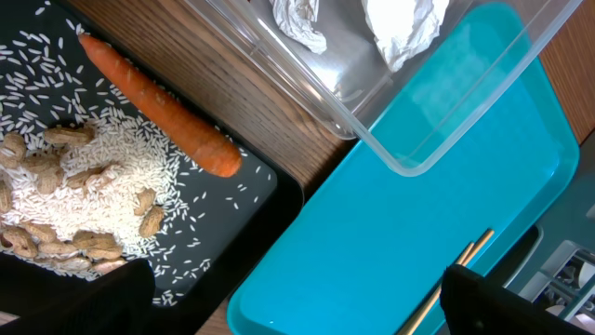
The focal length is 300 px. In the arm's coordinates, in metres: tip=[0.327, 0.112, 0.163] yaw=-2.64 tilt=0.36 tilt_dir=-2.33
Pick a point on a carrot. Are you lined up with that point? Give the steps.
Carrot: at (192, 134)
Going straight down, the gripper lands at: (231, 151)
Error right in the picture ~ -0.026 m
Error up in the picture ~ 0.013 m
Picture right, in the arm's axes = (cos(yaw), sin(yaw)) = (cos(-2.64), sin(-2.64)) = (-0.877, -0.481)
Picture up, in the arm's axes = (-sin(yaw), cos(yaw)) = (0.481, -0.877)
Move = error right * picture right + error up * picture up = -0.026 * (-0.877, -0.481) + 0.013 * (0.481, -0.877) = (0.029, 0.001) m
Target = tip + move = (0.327, 0.112) + (0.029, 0.001) = (0.356, 0.113) m
Distance to move = sqrt(0.029**2 + 0.001**2) = 0.029 m
Lined up (within 0.02 m)? 0.029 >= 0.02, so no
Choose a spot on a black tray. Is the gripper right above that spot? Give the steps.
Black tray: at (32, 287)
Going straight down, the gripper lands at: (231, 151)
Error right in the picture ~ -0.151 m
Error up in the picture ~ -0.099 m
Picture right, in the arm's axes = (cos(yaw), sin(yaw)) = (cos(-2.64), sin(-2.64)) = (-0.877, -0.481)
Picture up, in the arm's axes = (-sin(yaw), cos(yaw)) = (0.481, -0.877)
Move = error right * picture right + error up * picture up = -0.151 * (-0.877, -0.481) + (-0.099) * (0.481, -0.877) = (0.085, 0.159) m
Target = tip + move = (0.327, 0.112) + (0.085, 0.159) = (0.412, 0.271) m
Distance to move = sqrt(0.085**2 + 0.159**2) = 0.180 m
Lined up (within 0.02 m)? 0.180 >= 0.02, so no
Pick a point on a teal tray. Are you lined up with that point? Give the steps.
Teal tray: at (344, 278)
Going straight down, the gripper lands at: (231, 151)
Error right in the picture ~ 0.119 m
Error up in the picture ~ -0.169 m
Picture right, in the arm's axes = (cos(yaw), sin(yaw)) = (cos(-2.64), sin(-2.64)) = (-0.877, -0.481)
Picture up, in the arm's axes = (-sin(yaw), cos(yaw)) = (0.481, -0.877)
Move = error right * picture right + error up * picture up = 0.119 * (-0.877, -0.481) + (-0.169) * (0.481, -0.877) = (-0.186, 0.091) m
Target = tip + move = (0.327, 0.112) + (-0.186, 0.091) = (0.141, 0.203) m
Distance to move = sqrt((-0.186)**2 + 0.091**2) = 0.207 m
Lined up (within 0.02 m)? 0.207 >= 0.02, so no
